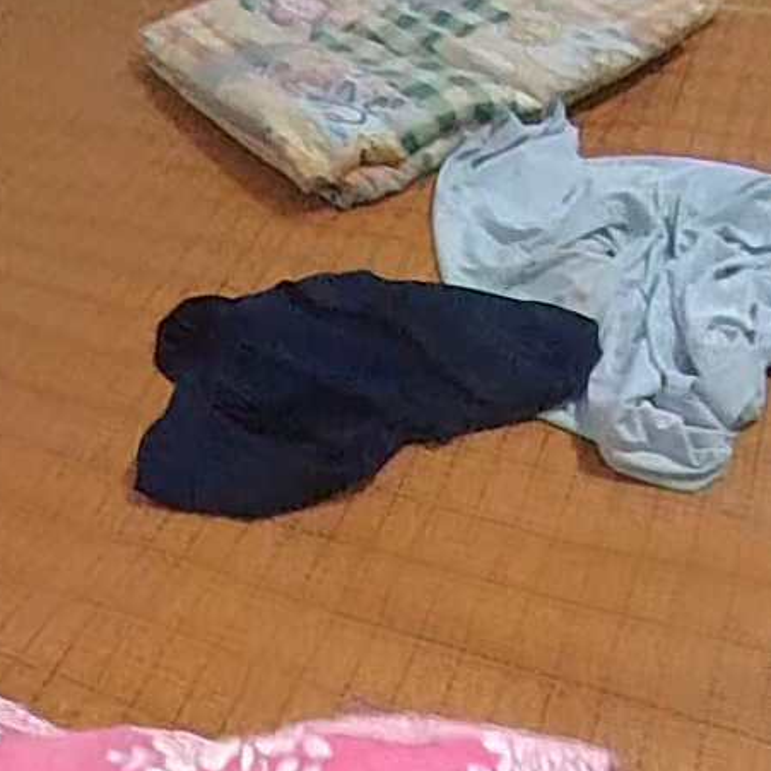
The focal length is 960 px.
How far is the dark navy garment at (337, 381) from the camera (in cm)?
79.4
